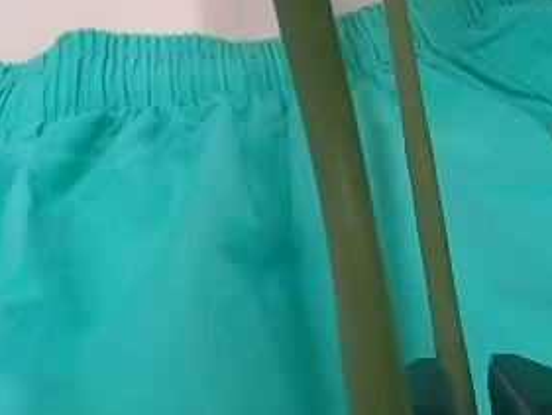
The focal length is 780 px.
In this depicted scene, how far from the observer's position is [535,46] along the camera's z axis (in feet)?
0.68

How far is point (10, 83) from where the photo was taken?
23.5 cm

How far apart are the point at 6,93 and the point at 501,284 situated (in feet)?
0.48

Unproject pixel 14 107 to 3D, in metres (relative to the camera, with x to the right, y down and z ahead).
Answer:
(-0.069, -0.026, 0.227)

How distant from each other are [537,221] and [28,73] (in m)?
0.15

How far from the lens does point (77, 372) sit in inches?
6.73

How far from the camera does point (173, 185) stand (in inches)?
7.86

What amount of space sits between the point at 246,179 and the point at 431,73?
6.0 cm

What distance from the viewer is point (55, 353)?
17.4cm

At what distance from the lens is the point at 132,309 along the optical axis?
0.18 meters

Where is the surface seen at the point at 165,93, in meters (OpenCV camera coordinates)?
(-0.029, -0.030, 0.223)

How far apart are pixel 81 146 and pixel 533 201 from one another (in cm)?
11.6

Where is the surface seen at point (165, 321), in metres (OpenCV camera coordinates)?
(-0.024, 0.025, 0.172)

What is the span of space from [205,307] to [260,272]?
0.01 metres

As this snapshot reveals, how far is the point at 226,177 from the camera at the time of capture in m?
0.19

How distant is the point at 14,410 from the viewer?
164mm

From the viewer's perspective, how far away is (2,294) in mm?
186
